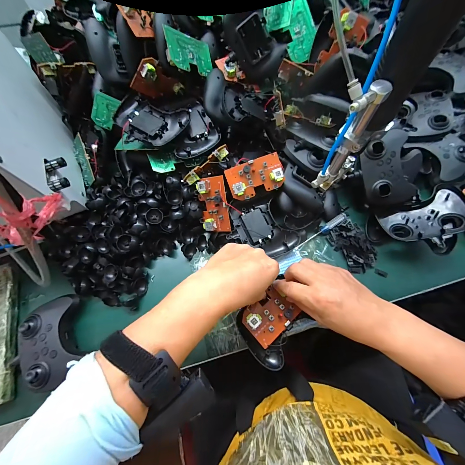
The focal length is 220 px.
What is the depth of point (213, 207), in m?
0.364
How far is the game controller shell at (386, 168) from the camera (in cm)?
38.0
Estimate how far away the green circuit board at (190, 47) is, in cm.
36.3
